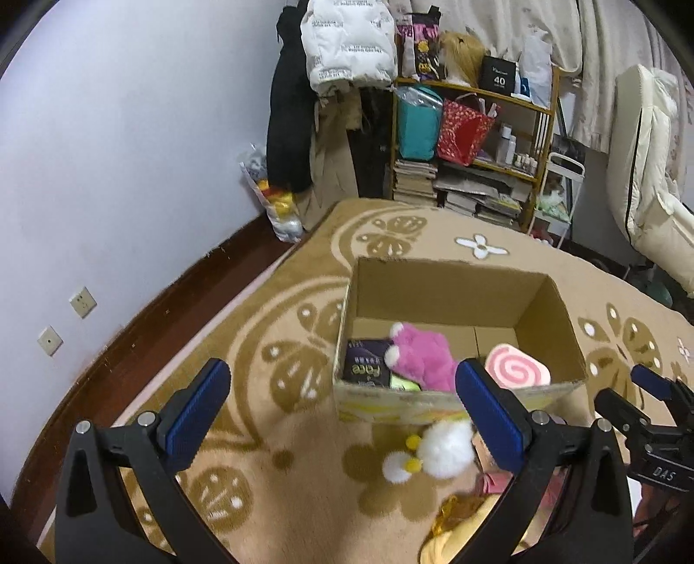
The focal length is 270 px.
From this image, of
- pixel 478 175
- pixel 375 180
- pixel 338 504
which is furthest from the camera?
pixel 375 180

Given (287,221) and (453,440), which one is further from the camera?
(287,221)

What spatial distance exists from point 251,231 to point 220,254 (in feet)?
0.69

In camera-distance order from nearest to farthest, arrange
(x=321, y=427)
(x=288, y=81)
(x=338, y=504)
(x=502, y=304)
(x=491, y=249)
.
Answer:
1. (x=338, y=504)
2. (x=321, y=427)
3. (x=502, y=304)
4. (x=491, y=249)
5. (x=288, y=81)

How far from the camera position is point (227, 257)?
118.3cm

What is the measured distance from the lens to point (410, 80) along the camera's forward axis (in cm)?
83.4

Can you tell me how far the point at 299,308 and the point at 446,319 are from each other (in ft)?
0.69

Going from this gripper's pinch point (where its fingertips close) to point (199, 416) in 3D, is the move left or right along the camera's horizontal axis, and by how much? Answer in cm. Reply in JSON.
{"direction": "left", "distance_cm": 4.8}

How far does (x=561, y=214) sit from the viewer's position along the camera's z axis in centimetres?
86.1

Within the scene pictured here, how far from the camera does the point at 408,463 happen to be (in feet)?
0.67

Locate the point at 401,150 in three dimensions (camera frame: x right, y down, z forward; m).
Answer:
(0.251, -0.569, 1.026)

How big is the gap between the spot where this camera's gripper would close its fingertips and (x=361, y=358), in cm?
13.3

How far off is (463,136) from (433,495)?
1094 mm

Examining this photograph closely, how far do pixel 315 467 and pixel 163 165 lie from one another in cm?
101.5

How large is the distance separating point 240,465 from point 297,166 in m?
1.05

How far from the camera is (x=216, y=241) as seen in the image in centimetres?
112.0

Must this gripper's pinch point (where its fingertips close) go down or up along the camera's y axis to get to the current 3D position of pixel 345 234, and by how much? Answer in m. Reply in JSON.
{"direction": "up", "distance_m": 0.134}

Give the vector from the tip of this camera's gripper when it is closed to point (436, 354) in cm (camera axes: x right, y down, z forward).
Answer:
(9.1, 3.4, 11.3)

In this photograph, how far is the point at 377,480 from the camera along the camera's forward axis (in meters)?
0.21

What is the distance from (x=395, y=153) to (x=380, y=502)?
3.909 ft

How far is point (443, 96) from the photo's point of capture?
85.3 centimetres

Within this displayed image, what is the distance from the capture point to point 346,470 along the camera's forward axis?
0.713ft

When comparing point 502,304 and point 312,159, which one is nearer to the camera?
point 502,304

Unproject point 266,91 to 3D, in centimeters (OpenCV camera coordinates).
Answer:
(-35.5, -88.6, 96.8)

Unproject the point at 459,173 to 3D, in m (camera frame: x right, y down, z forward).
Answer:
(0.533, -0.504, 1.076)

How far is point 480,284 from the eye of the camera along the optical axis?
282 millimetres

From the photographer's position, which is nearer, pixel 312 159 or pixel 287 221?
pixel 312 159
